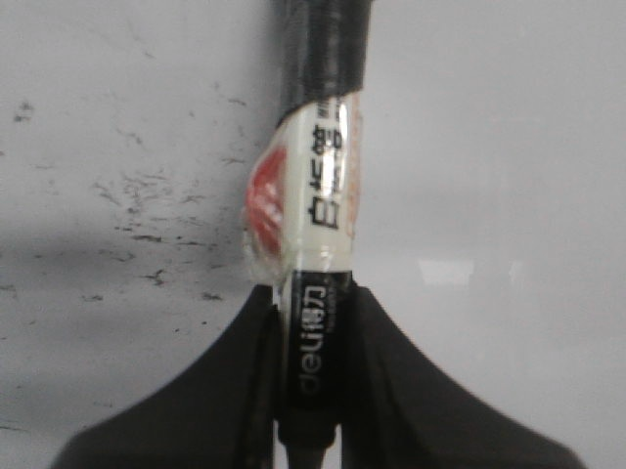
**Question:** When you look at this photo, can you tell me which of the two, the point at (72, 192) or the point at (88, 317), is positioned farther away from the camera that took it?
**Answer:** the point at (88, 317)

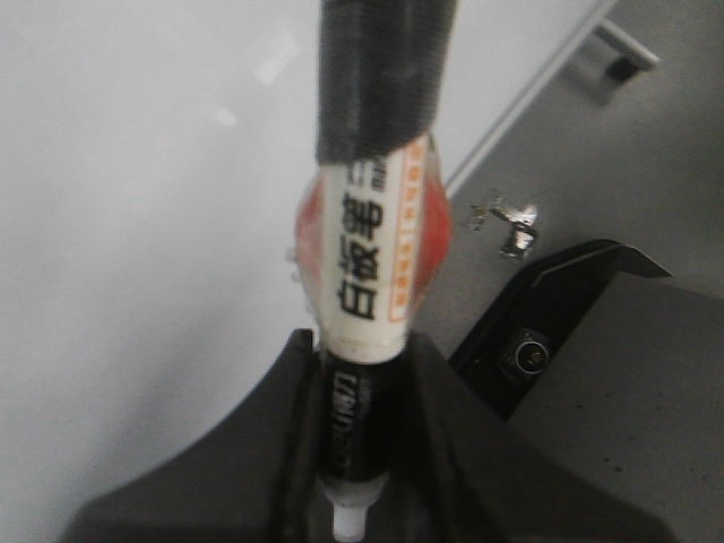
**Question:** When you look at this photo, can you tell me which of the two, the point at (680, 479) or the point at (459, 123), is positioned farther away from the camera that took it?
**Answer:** the point at (680, 479)

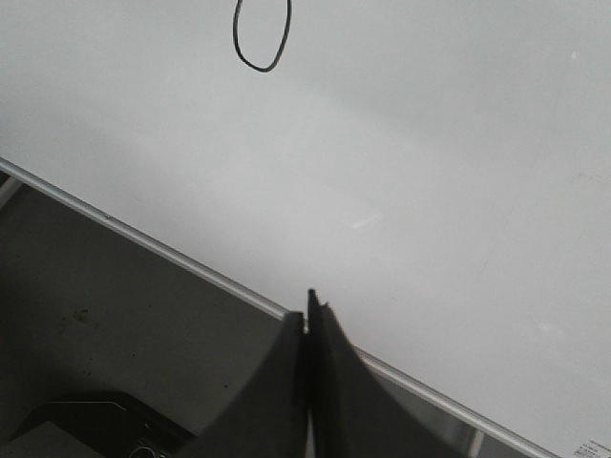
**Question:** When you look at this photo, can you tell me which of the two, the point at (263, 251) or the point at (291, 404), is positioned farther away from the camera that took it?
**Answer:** the point at (263, 251)

